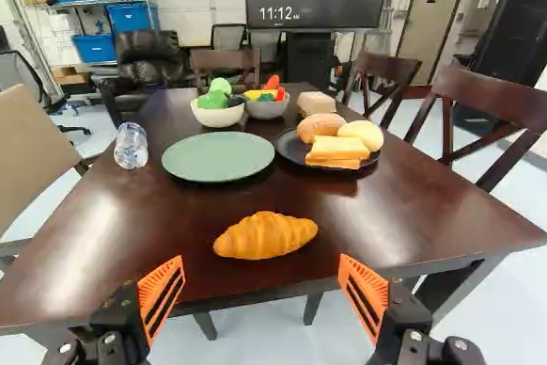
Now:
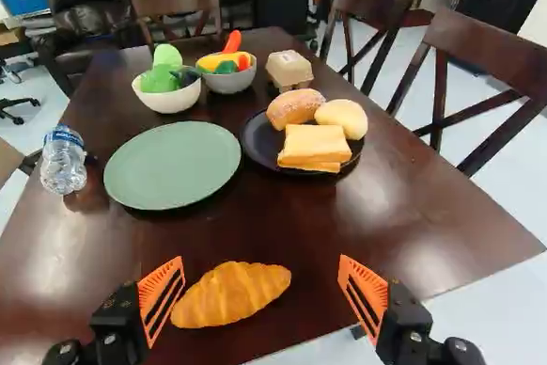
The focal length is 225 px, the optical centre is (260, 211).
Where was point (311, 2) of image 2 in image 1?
[333, 74]
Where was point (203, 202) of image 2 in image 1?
[240, 183]
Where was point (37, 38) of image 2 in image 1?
[101, 80]
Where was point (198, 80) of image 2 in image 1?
[242, 104]
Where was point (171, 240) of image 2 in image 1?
[212, 204]
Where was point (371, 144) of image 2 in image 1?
[387, 159]
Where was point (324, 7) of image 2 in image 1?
[344, 80]
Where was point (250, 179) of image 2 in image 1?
[280, 173]
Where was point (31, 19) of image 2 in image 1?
[99, 67]
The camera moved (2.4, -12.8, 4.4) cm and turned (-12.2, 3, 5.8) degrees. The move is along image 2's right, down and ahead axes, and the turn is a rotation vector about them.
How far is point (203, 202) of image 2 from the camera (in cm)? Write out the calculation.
Same point in image 1: (240, 183)
Lens distortion: small
With the camera's turn undone = (240, 183) rotated by (12.2, -3, -5.8) degrees = (221, 135)
Shift in y = 135 − 202 = -67 px
Pixels from centre = 135 − 211 = -76 px
Depth = (focal length × move down − pixels from centre × move ahead) ÷ shift = (225 × (-12.8) − (-76) × 4.4) ÷ (-67) = (-2880 − (-334.4)) ÷ (-67) = -2545.6 ÷ (-67) = 38.0 cm
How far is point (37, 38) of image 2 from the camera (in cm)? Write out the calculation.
Same point in image 1: (101, 80)
Lens distortion: too large to triangulate
Estimated depth ≈ 184.3 cm
